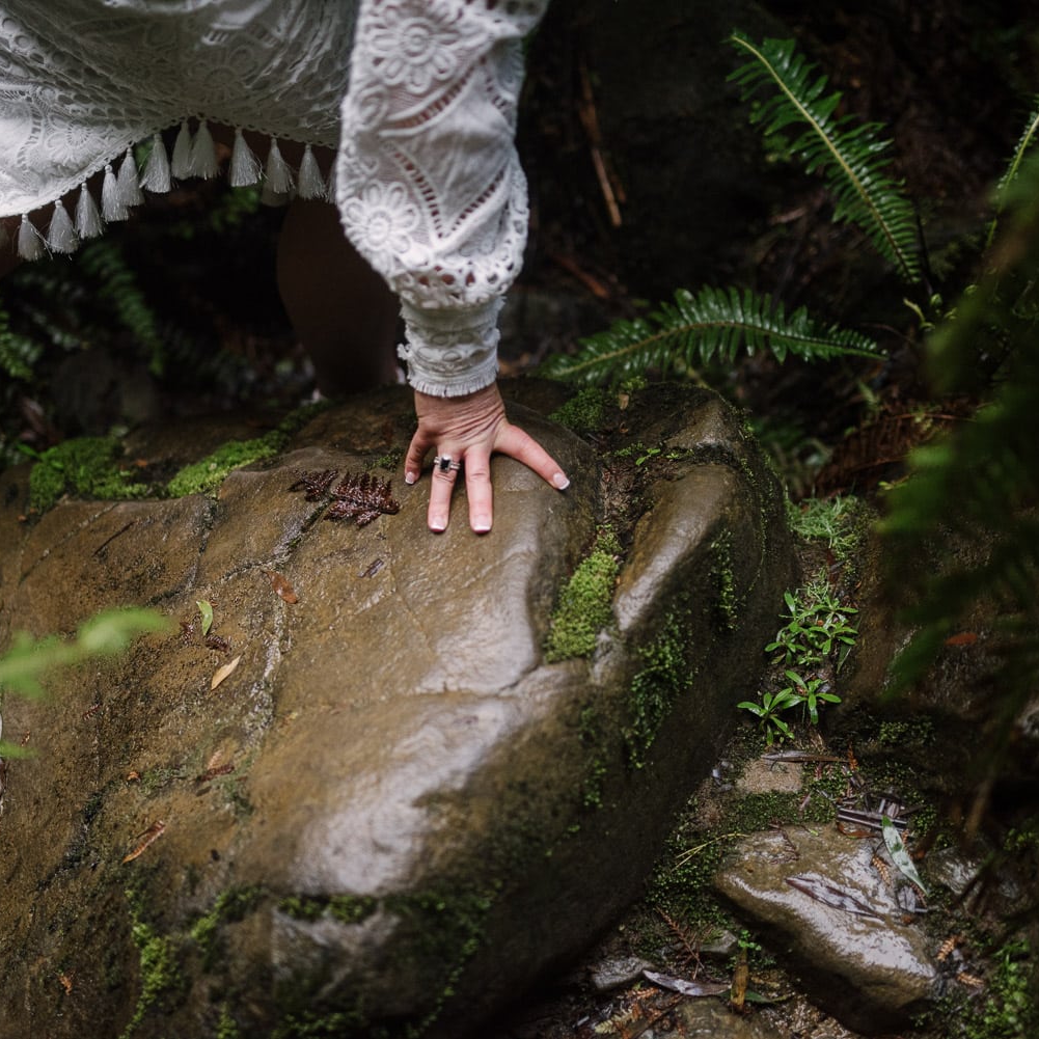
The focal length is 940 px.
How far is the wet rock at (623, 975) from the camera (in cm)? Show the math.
Edge pixels: (590, 985), (652, 963)
True span ≈ 15.4 cm
Apparent span = √((652 − 590)² + (985 − 963)²) = 66 px
Depth = focal length × true span / apparent span = 940 × 15.4 / 66 = 219.3 cm
